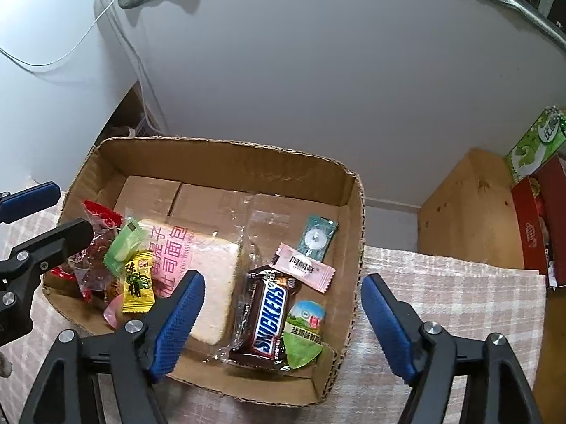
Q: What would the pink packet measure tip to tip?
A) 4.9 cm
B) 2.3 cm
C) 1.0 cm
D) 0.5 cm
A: A
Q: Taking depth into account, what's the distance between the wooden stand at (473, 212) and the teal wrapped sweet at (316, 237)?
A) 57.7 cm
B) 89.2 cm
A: A
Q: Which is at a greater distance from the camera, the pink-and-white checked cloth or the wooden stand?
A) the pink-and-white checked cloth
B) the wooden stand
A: B
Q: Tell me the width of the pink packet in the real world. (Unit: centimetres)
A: 2.0 cm
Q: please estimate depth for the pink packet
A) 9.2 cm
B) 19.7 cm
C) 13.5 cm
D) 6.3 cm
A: B
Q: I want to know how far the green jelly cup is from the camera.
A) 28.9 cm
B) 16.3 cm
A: B
